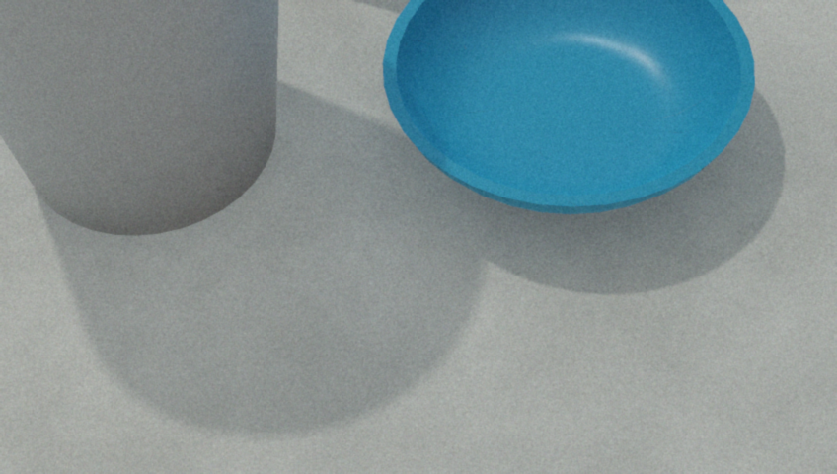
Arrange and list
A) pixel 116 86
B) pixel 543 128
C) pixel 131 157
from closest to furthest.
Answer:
1. pixel 116 86
2. pixel 131 157
3. pixel 543 128

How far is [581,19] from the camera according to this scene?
1.145 feet

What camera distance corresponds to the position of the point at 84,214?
1.043ft

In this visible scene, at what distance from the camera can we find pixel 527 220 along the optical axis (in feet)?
1.052

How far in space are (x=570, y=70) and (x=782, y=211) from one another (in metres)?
0.060

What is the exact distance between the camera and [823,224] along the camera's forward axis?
317 millimetres

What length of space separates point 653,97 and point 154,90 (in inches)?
4.71

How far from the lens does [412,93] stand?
327mm

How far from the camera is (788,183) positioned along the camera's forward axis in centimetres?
32.4

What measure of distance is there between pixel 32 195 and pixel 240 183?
1.93 inches

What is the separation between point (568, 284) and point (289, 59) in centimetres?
9.4

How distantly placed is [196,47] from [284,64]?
0.077 m

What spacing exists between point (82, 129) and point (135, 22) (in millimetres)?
34

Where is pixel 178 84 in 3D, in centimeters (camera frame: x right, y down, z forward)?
(-4.7, -3.0, 28.2)

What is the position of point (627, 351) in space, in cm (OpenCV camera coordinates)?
(4.3, 2.3, 29.9)

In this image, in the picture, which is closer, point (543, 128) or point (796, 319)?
point (796, 319)

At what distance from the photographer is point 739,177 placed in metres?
0.326

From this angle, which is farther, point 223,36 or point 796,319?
point 796,319

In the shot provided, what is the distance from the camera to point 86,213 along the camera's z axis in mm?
317

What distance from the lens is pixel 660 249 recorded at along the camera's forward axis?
0.314m

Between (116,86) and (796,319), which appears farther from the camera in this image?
(796,319)

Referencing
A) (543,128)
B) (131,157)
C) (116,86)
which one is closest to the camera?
(116,86)

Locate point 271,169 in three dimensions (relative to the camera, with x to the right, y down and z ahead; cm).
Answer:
(-3.4, -1.6, 33.3)
